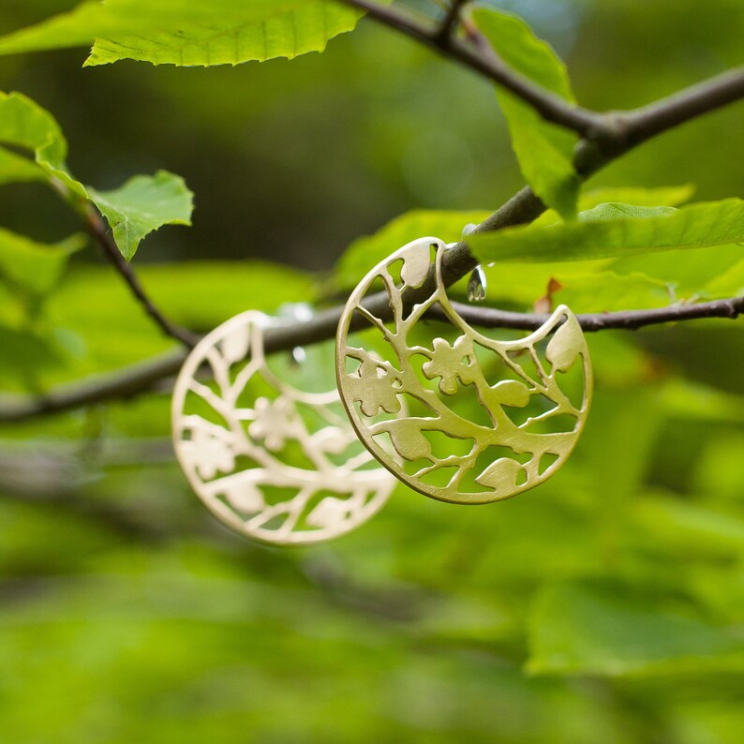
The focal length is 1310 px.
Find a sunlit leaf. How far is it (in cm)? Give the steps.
Pixel: (524, 119)
Endpoints: (507, 14), (567, 216)
Size in the image = √((567 − 507)² + (216 − 14)²) = 211 px
True size ≈ 3.1 cm
Depth = focal length × true size / size in the image = 1310 × 3.1 / 211 = 19.2 cm
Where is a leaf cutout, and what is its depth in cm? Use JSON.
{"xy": [565, 345], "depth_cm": 21.1}
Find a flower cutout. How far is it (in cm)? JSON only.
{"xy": [376, 388], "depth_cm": 20.3}
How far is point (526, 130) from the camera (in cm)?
19.0
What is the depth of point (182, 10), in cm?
17.2
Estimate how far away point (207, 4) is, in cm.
17.3
